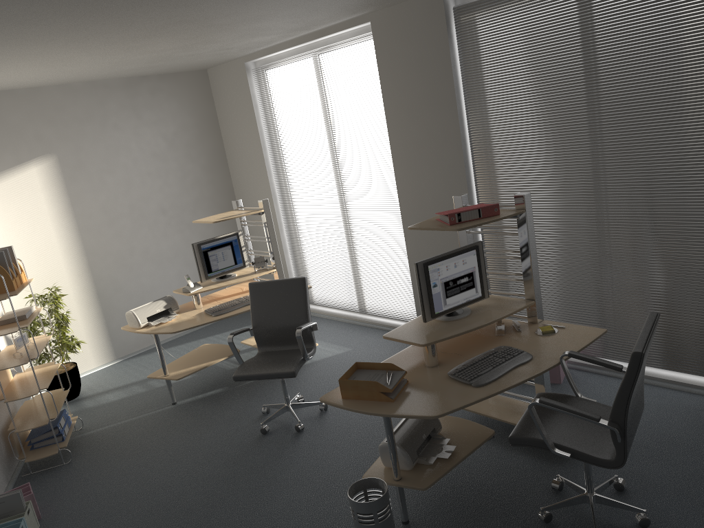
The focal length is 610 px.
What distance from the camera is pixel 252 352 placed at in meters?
6.34

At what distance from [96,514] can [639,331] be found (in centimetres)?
392

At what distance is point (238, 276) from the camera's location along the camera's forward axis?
5.85m

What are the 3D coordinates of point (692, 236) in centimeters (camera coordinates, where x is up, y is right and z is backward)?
(17, 219, -392)

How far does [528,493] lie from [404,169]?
3.00 m

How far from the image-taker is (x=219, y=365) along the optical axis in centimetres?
615

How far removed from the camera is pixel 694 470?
3.37 m

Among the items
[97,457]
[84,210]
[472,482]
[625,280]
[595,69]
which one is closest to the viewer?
[472,482]

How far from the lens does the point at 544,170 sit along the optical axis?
4.55 meters

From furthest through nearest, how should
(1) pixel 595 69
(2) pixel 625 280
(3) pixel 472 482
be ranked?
(2) pixel 625 280 > (1) pixel 595 69 > (3) pixel 472 482

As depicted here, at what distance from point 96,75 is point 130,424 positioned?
342 centimetres

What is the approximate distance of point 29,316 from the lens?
15.5 ft

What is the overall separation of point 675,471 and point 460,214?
186cm

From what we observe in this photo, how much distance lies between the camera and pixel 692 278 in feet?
13.1

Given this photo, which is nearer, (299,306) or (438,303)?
(438,303)

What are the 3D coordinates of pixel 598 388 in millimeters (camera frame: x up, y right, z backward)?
(-897, 1783, -4409)

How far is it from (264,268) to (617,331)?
3189mm

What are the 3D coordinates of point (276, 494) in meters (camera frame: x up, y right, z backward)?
(-1.45, -0.47, -3.84)

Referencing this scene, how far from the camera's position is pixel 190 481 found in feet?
13.6

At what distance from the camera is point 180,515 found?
3.80 m

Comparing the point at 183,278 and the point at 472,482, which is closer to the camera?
the point at 472,482

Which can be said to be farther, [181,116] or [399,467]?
[181,116]

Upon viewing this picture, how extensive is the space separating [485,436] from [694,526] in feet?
3.61
